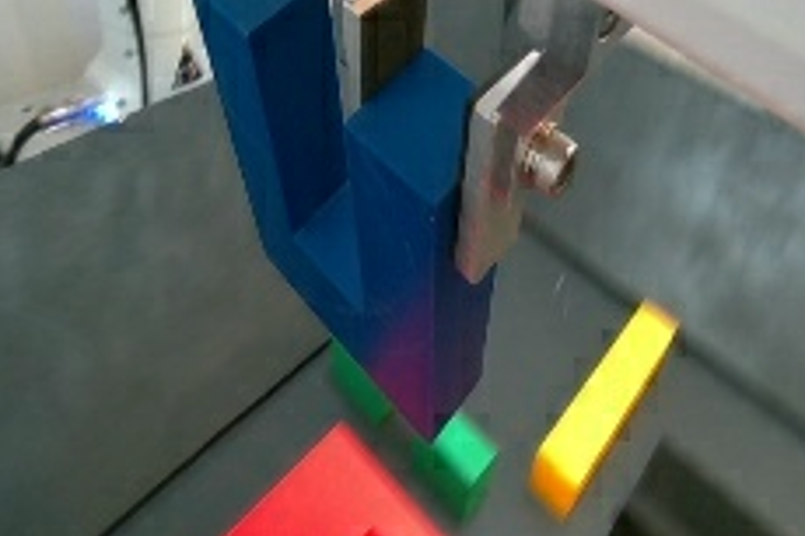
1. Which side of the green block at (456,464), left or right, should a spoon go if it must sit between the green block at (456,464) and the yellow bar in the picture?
right
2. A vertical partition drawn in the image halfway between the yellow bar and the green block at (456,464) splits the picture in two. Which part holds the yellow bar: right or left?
right
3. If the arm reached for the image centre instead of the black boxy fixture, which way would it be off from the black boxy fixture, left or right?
left
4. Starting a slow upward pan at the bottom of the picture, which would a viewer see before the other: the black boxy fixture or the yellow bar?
the black boxy fixture
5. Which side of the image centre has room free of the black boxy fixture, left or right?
left
